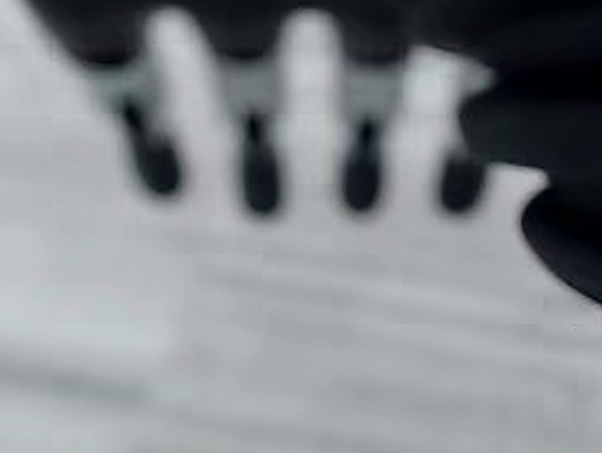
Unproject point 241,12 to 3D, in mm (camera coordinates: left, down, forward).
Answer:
(9, -35, 121)

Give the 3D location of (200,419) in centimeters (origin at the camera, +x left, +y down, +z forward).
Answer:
(6.1, 11.7, 40.7)

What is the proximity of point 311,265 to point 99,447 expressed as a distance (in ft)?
0.60

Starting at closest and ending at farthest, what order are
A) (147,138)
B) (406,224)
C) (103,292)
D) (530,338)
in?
1. (147,138)
2. (530,338)
3. (103,292)
4. (406,224)

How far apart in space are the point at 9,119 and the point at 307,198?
255 mm

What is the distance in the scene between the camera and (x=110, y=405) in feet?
1.36

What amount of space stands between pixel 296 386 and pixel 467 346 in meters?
0.12

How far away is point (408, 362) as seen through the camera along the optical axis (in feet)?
1.41

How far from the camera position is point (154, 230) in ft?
1.67

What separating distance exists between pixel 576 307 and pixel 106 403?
1.037 feet

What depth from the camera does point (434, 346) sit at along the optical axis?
437 mm

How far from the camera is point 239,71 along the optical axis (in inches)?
5.55

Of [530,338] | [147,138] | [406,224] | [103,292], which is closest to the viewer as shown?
[147,138]

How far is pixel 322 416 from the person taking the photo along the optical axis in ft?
1.33

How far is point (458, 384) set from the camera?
41.9 centimetres

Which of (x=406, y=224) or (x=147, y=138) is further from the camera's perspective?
(x=406, y=224)

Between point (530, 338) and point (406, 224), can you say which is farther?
point (406, 224)

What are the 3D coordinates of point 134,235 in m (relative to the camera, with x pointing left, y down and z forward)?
(0.119, 0.008, 0.507)

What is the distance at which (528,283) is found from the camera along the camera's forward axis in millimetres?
469

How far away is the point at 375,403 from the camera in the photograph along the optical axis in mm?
411

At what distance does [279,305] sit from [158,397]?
10.0 centimetres

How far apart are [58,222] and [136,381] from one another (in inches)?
5.99

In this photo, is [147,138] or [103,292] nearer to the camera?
[147,138]
